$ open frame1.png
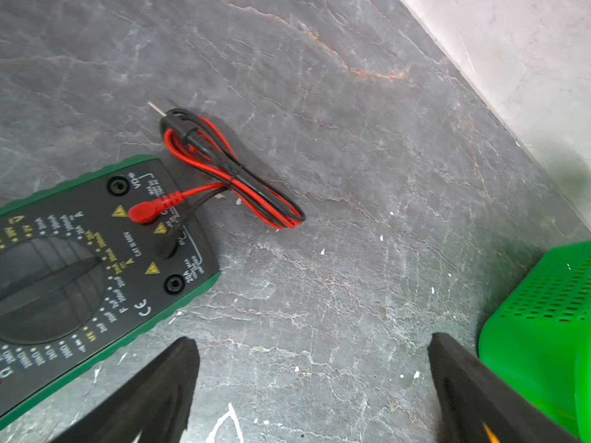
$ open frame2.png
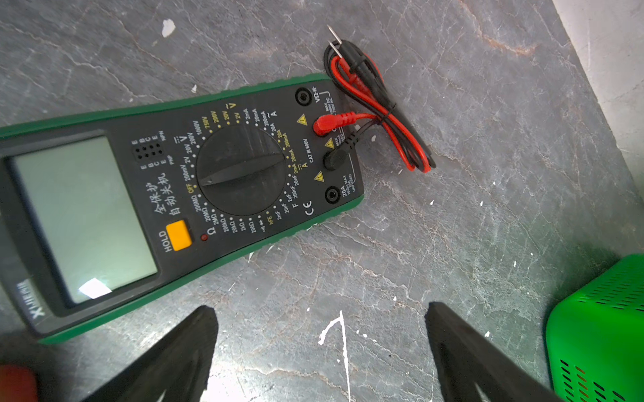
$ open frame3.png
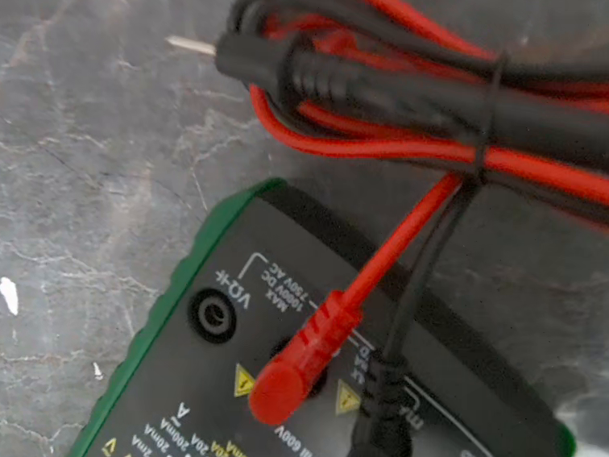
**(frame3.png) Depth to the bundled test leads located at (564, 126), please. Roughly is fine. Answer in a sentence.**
It's 0.07 m away.

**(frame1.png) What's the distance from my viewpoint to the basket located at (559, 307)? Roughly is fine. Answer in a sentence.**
Its depth is about 0.19 m.

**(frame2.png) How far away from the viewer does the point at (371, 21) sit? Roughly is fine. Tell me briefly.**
About 0.17 m.

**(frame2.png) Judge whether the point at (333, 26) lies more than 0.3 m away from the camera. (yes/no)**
no

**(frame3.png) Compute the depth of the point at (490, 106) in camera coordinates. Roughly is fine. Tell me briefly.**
Maybe 0.08 m.

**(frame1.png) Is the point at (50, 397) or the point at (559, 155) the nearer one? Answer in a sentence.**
The point at (50, 397) is nearer.

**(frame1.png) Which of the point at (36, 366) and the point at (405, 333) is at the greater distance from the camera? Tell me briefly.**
The point at (405, 333), I'd say.

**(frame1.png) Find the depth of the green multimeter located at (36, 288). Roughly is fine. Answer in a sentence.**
Its depth is about 0.12 m.

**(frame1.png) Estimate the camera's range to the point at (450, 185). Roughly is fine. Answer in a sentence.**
The depth is 0.25 m.

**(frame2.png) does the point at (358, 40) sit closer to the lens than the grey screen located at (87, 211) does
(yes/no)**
no

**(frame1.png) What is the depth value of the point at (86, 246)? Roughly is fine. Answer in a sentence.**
It's about 0.13 m away.

